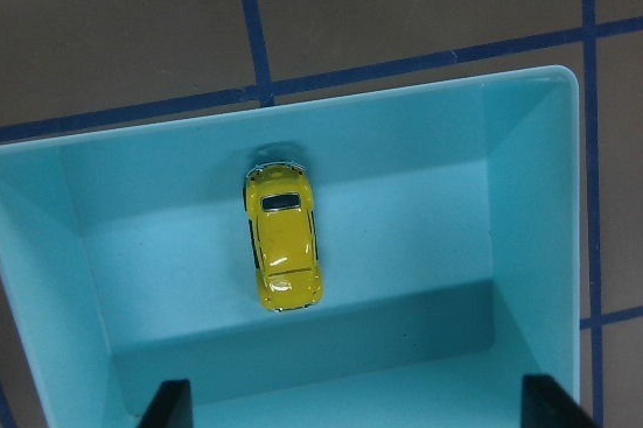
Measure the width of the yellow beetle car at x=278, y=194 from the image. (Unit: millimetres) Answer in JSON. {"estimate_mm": 43}
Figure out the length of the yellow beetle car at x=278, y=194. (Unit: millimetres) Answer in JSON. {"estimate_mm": 106}
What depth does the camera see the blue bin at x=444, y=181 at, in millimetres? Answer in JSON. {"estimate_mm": 402}
